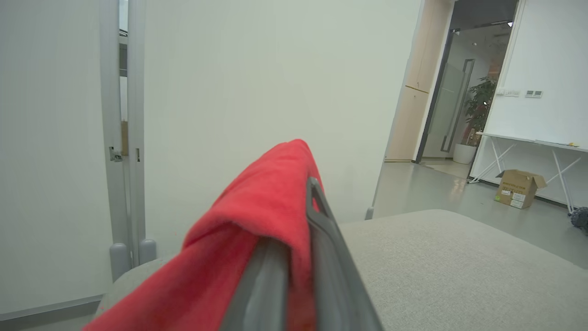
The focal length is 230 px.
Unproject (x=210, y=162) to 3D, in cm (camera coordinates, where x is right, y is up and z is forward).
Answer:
(-24.2, 0.9, 66.4)

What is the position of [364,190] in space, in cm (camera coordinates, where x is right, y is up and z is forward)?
(33.2, -11.4, 104.4)

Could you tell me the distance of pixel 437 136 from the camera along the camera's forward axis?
378.3cm

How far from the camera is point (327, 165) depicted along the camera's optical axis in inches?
35.02

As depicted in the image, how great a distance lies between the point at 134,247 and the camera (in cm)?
62.0

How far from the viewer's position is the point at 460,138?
152.08 inches

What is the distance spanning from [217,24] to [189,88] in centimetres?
17.8

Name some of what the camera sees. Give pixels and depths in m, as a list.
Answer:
- cardboard box (521, 188): 2.082 m

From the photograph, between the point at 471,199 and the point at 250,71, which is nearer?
the point at 250,71

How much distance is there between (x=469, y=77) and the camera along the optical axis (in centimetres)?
363.7

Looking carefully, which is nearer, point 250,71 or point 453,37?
point 250,71

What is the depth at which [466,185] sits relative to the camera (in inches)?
106.41

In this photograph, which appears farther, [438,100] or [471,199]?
[438,100]

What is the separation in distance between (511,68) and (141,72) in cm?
362.0

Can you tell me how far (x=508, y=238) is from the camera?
0.670 meters

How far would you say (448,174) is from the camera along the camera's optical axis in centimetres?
322.2

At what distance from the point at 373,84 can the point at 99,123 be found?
2.903 ft

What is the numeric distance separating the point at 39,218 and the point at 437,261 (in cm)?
91.6
